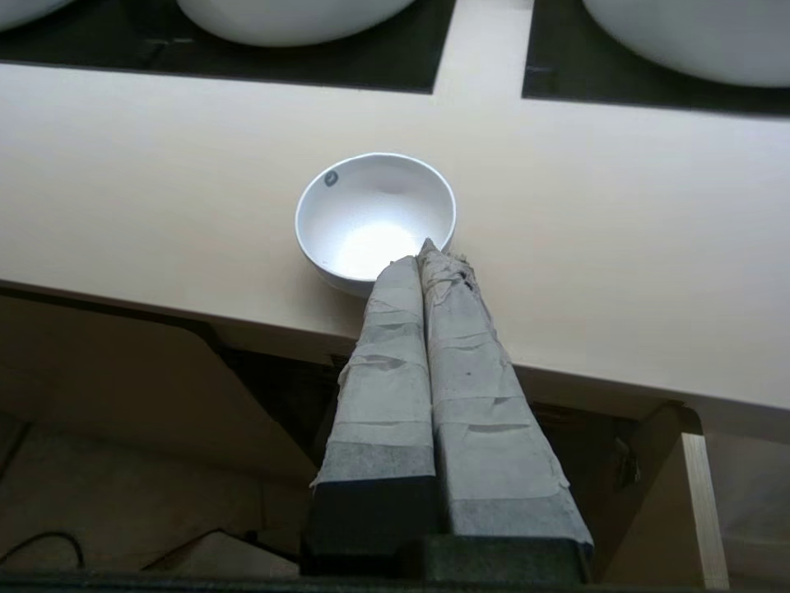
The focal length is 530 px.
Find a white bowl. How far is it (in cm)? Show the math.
Pixel: (377, 203)
Endpoints: (307, 257), (439, 174)
Size in the image = √((439 − 307)² + (257 − 174)²) = 156 px
Real size ≈ 10.8 cm
Distance from the camera = focal length × real size / size in the image = 530 × 10.8 / 156 = 36.7 cm
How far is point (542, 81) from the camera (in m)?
0.46
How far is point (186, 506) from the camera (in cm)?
119.7
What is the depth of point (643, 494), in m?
0.39
